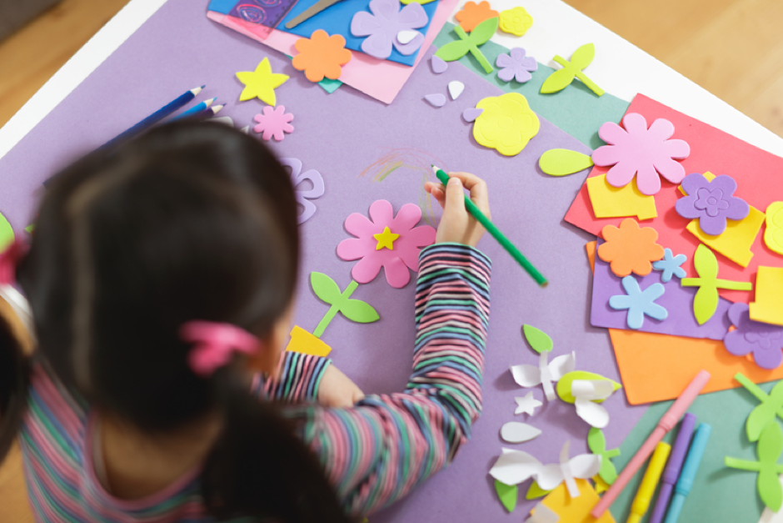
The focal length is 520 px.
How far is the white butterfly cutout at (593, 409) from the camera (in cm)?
53.3
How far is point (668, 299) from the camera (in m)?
0.557
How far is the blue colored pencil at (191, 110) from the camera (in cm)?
66.2
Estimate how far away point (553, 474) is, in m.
0.517
